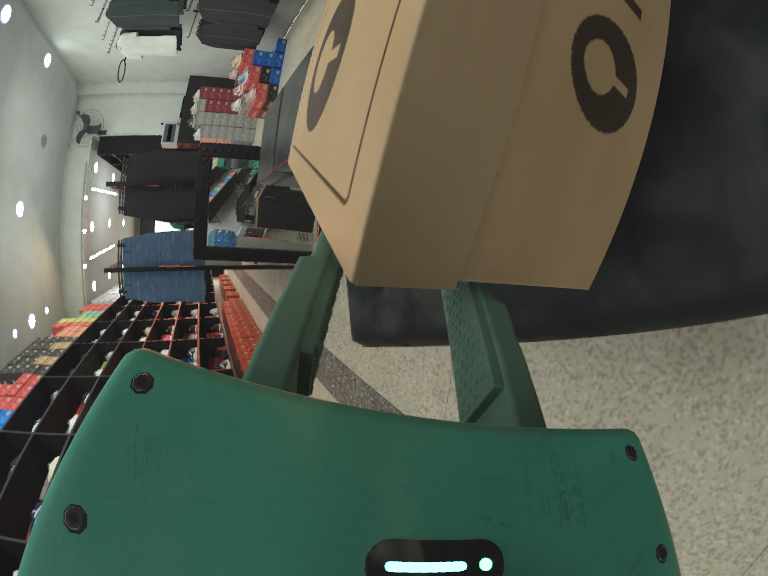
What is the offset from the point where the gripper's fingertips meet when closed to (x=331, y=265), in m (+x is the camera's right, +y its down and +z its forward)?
(-0.024, 0.012, -0.045)

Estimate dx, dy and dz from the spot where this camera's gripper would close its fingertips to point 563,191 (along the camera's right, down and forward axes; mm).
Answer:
(55, -14, -49)

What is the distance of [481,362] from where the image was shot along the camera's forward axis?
0.280ft

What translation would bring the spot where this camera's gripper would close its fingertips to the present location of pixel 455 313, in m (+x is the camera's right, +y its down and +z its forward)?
(0.020, 0.028, -0.027)

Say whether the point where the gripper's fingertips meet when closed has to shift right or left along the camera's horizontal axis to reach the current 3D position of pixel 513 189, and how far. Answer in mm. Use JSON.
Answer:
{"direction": "right", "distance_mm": 31}

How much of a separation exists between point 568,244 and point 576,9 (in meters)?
0.087

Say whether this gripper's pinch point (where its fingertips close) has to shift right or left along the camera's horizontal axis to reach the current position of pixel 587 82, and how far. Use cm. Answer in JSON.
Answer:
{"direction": "right", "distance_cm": 6.0}

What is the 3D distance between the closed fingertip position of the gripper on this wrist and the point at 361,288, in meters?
0.298

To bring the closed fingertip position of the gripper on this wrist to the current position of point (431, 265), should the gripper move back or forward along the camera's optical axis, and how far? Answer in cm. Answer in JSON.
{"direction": "back", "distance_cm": 5.5}

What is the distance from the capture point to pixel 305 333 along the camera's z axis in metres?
0.075

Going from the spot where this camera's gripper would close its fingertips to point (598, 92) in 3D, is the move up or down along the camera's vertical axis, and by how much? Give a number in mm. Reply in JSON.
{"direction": "up", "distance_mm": 49}

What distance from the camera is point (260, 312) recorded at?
11.372 feet

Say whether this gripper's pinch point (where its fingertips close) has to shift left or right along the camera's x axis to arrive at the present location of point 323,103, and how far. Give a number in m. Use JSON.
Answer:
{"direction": "left", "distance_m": 0.036}

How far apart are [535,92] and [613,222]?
7.7 centimetres

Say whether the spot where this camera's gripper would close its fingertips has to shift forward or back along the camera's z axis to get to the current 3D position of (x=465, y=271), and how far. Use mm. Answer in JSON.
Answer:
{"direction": "back", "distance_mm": 47}

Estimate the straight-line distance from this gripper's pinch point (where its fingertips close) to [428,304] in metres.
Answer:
0.175

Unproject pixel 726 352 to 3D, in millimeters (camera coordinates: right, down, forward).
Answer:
(568, 107, 308)

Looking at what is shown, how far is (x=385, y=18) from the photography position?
0.070 meters

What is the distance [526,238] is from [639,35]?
0.104 metres

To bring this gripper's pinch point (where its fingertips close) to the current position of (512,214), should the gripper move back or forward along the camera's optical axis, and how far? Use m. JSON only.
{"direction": "back", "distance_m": 0.052}
